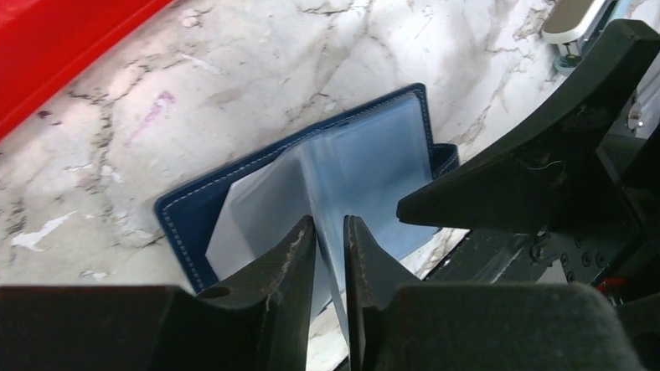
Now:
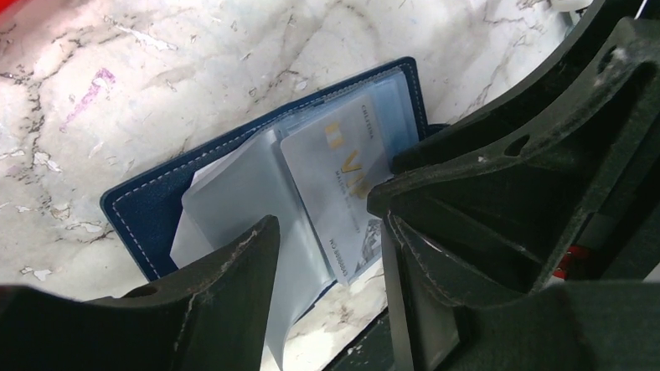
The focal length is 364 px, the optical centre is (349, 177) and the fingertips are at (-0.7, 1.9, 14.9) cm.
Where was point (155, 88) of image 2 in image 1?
[207, 108]
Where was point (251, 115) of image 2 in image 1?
[286, 133]
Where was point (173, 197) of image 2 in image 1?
[212, 204]
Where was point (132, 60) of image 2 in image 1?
[190, 83]
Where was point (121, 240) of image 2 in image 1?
[169, 246]
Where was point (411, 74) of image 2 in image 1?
[421, 99]
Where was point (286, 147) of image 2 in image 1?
[313, 162]
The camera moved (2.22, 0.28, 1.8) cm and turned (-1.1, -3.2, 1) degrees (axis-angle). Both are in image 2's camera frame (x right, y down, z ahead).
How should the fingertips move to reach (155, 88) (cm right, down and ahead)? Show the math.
In image 1: (207, 108)
Lens distortion: small
With the camera's turn undone = (207, 108) rotated by (1.1, 3.2, -1) degrees = (228, 104)
Disparity in x = 228 - 155 = 73 px
Pixels from centre = 228 - 349 = -121 px
Depth = (focal length * move right - pixels from centre * move ahead) / disparity = (364 * 2.22 - (-121) * 1.8) / 73 = (808.08 - (-217.8)) / 73 = 1025.88 / 73 = 14.1 cm
Right of the camera = (x - centre x) * depth / focal length = (155 - 349) * 14.1 / 364 = -7.5 cm
Down from the camera = (y - centre y) * depth / focal length = (88 - 177) * 14.1 / 364 = -3.4 cm
From the fingertips = (right, down, depth) - fingertips = (-7.5, -3.4, 14.1) - (-0.7, 1.9, 14.9) = (-6.8, -5.3, -0.8) cm
Would the fingertips close on that exact spot? no
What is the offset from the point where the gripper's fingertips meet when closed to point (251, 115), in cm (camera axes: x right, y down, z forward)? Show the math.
In image 1: (286, 133)
Lens distortion: small
With the camera's turn undone = (286, 133) rotated by (1.1, 3.2, -1) degrees = (306, 127)
Disparity in x = 306 - 251 = 55 px
Pixels from centre = 306 - 349 = -43 px
Depth = (focal length * move right - pixels from centre * move ahead) / disparity = (364 * 2.22 - (-43) * 1.8) / 55 = (808.08 - (-77.4)) / 55 = 885.48 / 55 = 16.1 cm
Right of the camera = (x - centre x) * depth / focal length = (251 - 349) * 16.1 / 364 = -4.3 cm
Down from the camera = (y - centre y) * depth / focal length = (115 - 177) * 16.1 / 364 = -2.7 cm
From the fingertips = (right, down, depth) - fingertips = (-4.3, -2.7, 16.1) - (-0.7, 1.9, 14.9) = (-3.6, -4.6, 1.2) cm
Would the fingertips close on that exact spot? no
